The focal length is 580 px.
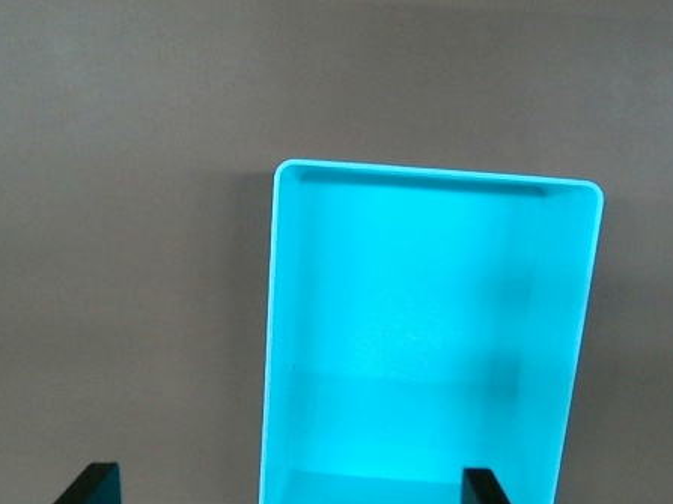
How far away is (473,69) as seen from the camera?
504 mm

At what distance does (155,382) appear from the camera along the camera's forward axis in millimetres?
562

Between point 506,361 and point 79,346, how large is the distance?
16.10 inches

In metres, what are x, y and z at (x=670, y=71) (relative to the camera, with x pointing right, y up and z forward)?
(0.286, 0.155, 0.499)

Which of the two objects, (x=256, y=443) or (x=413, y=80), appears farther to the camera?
(x=256, y=443)

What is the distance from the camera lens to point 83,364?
0.56 m

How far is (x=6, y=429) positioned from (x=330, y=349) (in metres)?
0.34

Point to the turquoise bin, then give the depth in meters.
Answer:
(285, 355), 0.513 meters

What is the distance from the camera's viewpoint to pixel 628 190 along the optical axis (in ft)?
1.70

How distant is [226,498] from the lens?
581mm

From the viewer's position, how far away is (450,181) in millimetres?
519

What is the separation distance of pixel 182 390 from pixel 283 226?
21.0cm

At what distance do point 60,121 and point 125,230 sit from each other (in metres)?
0.11

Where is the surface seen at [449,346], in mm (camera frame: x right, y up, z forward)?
(106, -89, 544)

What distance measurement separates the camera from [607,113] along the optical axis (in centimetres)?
50.6

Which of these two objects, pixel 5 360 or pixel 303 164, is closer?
pixel 303 164

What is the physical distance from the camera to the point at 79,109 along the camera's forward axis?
51.9 centimetres

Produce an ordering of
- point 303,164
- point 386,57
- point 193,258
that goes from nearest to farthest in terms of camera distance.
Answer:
point 303,164 → point 386,57 → point 193,258
